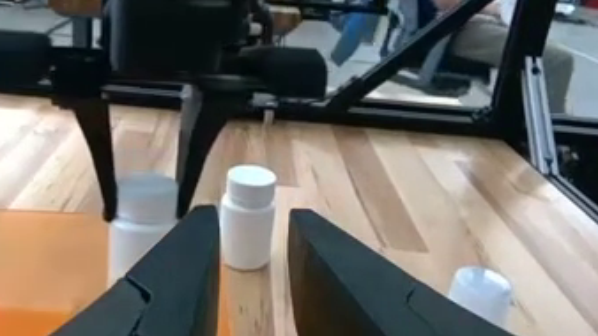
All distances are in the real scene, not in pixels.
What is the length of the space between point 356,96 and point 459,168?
16.9 cm

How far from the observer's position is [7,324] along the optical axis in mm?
335

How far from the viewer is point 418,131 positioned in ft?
2.570

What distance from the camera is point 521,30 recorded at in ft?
2.476

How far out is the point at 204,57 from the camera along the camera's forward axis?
249mm

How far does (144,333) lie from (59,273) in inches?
12.86

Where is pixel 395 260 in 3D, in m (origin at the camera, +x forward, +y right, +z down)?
(0.479, 0.074, 0.073)

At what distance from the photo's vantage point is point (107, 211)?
1.022ft

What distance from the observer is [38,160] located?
546 millimetres

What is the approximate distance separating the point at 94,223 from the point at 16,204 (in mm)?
163

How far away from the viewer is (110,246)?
1.055 ft

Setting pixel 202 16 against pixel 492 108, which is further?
pixel 492 108

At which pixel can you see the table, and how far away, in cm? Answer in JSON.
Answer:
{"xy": [381, 214], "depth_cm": 55.1}

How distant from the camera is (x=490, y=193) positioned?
631 millimetres

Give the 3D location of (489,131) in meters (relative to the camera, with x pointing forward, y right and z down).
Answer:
(0.798, 0.245, -0.049)

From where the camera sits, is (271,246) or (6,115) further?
(6,115)

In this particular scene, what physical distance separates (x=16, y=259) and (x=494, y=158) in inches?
22.24
